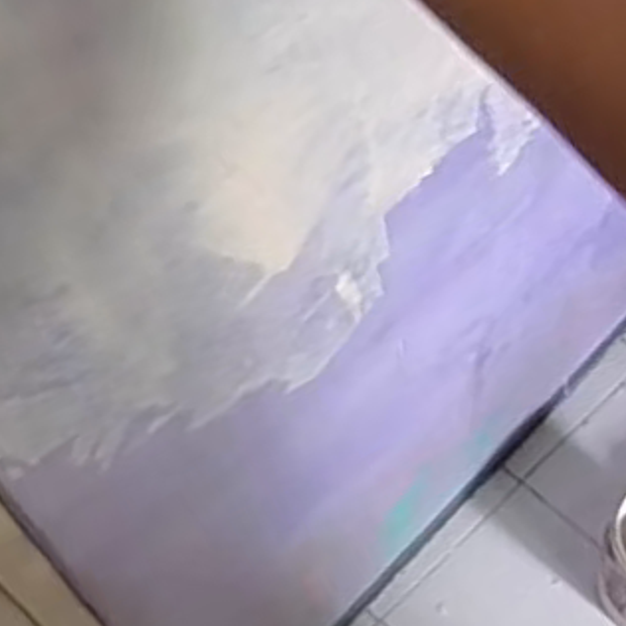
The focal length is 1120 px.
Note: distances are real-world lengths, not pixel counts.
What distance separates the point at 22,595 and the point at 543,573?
0.915 meters

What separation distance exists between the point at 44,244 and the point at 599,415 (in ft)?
4.022

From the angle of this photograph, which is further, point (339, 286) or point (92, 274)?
point (339, 286)

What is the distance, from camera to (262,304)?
861 millimetres

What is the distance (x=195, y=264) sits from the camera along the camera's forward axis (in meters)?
0.773

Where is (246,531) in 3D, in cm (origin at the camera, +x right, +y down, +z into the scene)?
(-7.1, 23.2, 118.2)

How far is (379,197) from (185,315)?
0.210 m

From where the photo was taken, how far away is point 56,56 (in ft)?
1.921

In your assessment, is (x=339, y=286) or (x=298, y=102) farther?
(x=339, y=286)

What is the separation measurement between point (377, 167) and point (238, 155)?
0.181 meters

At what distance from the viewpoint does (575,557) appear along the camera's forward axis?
1588 mm

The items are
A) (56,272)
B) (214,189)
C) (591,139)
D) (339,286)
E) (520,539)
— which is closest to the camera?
(591,139)

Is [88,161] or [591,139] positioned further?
[88,161]

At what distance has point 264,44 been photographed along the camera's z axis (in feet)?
2.303

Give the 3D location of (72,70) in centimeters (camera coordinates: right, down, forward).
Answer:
(-12.1, -12.1, 59.8)

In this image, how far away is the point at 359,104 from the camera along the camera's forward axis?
80.8 centimetres

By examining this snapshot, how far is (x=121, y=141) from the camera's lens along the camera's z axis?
0.655 m

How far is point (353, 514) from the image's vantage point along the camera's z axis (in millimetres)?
1314

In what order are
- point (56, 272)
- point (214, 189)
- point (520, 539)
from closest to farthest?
point (56, 272) < point (214, 189) < point (520, 539)

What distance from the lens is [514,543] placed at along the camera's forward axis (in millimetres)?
1599

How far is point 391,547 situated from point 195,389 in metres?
0.666

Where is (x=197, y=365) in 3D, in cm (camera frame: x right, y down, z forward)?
(-8.7, 4.0, 85.5)

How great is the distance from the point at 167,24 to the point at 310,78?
13.9cm
